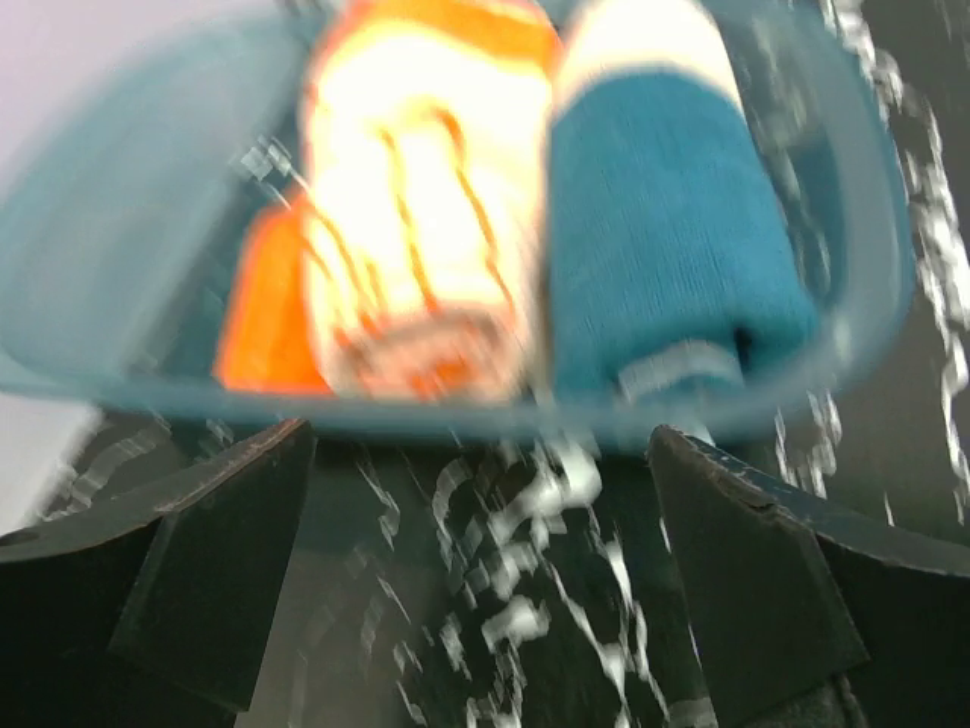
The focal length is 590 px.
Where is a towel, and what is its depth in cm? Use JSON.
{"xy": [678, 299], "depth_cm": 17.1}
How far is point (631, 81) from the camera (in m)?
0.220
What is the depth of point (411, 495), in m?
0.237
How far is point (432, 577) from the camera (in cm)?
21.8
